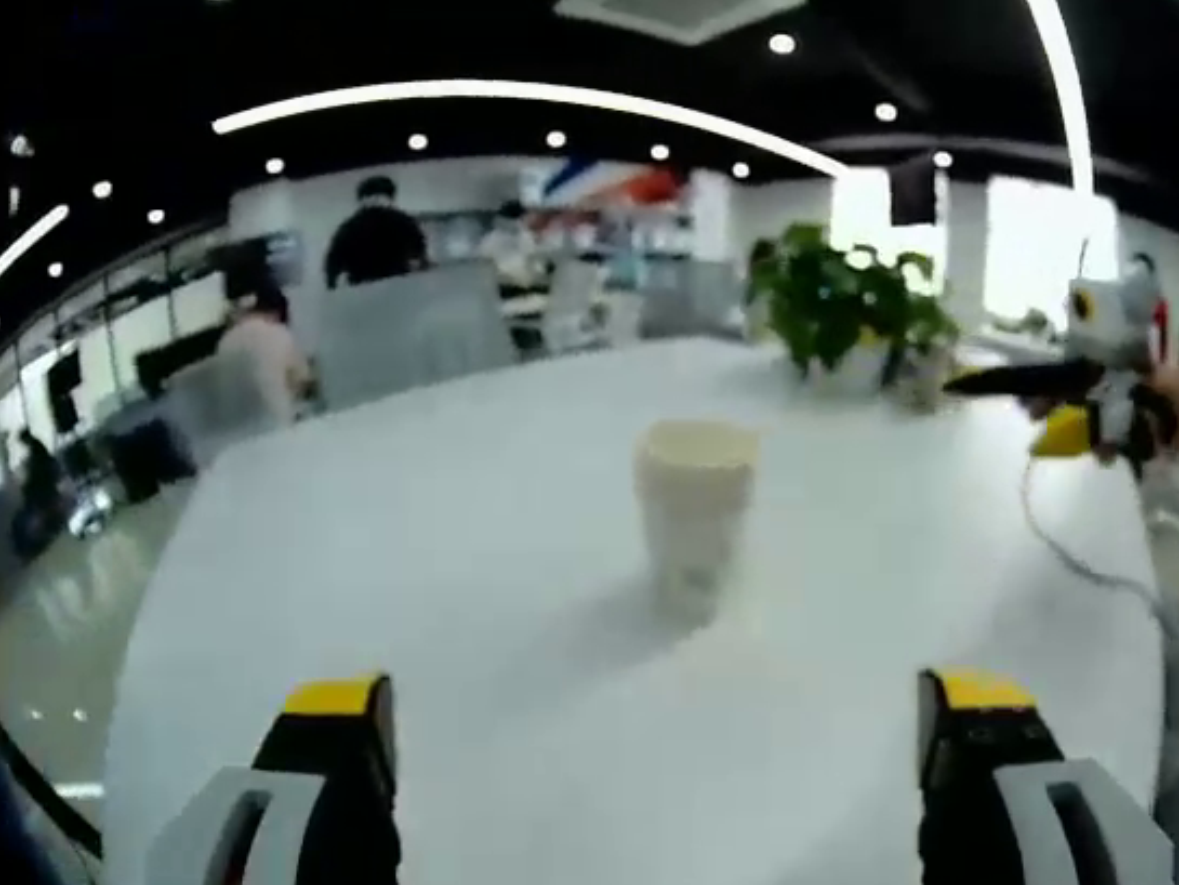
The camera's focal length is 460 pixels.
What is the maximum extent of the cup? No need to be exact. About 0.13 m.
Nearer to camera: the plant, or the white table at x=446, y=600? The white table.
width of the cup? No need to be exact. About 0.06 m.
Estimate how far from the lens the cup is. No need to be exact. About 0.25 m.
